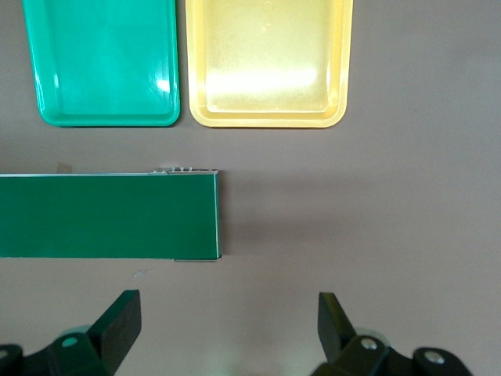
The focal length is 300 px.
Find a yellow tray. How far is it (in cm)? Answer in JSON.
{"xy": [268, 62], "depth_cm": 52.0}
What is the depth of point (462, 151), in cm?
53.9
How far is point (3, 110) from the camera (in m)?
0.558
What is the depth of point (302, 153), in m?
0.553
